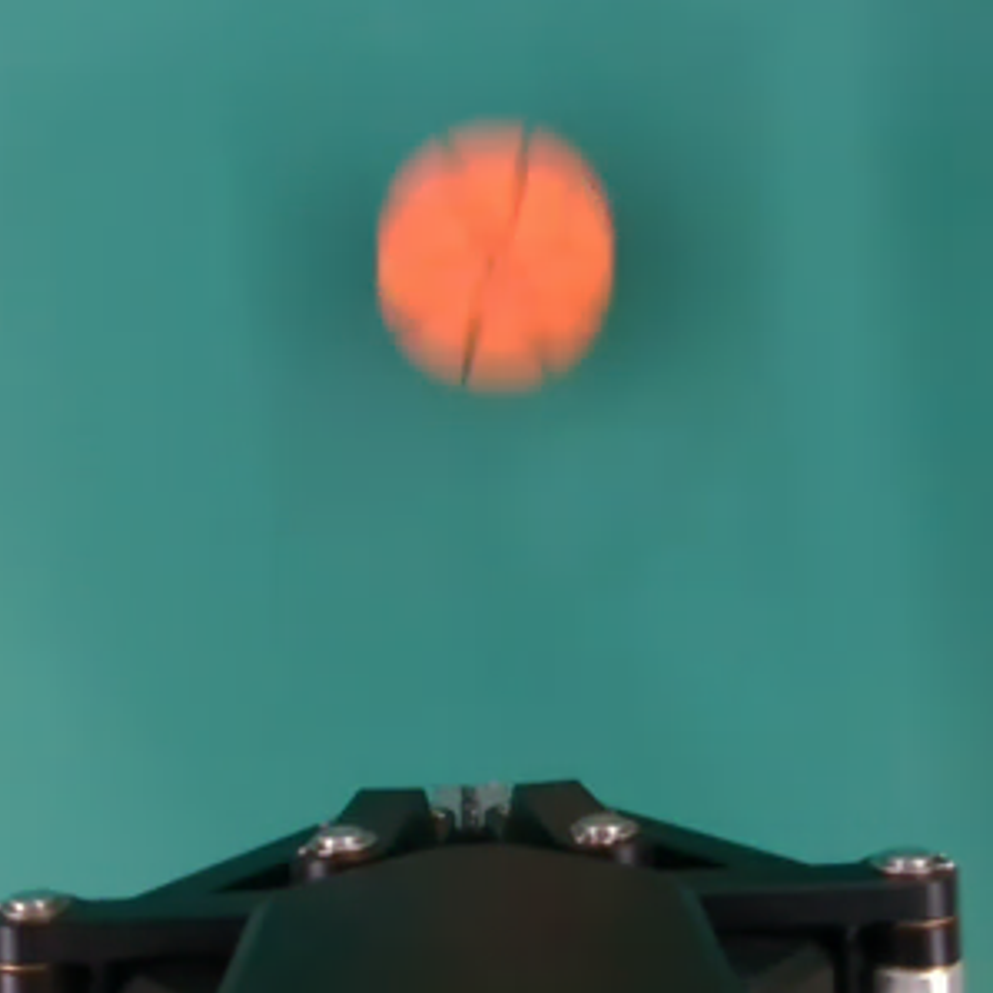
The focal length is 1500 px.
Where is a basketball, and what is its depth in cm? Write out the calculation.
Location: (493, 227)
Edges: (380, 259), (612, 259)
Span in pixels = 612 − 380 = 232 px
Real span ≈ 5.8 cm
Depth = focal length × real span / span in pixels = 1500 × 5.8 / 232 = 37.5 cm
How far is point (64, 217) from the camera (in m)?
0.418
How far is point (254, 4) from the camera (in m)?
0.415
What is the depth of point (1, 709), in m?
0.428
